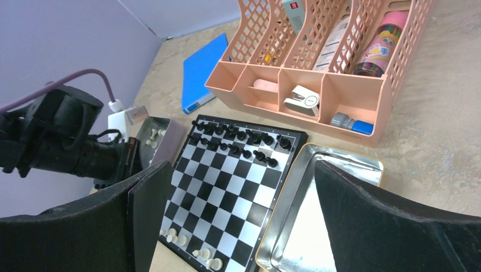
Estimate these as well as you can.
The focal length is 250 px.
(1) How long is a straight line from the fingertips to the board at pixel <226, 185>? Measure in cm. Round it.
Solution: 32 cm
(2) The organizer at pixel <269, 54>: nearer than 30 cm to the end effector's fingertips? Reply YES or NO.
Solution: NO
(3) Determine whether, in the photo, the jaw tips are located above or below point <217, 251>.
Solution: Above
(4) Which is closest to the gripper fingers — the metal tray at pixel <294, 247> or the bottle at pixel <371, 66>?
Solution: The metal tray
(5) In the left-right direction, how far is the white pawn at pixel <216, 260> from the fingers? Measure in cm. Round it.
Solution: Left: 4 cm
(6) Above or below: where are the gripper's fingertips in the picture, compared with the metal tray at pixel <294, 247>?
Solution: Above
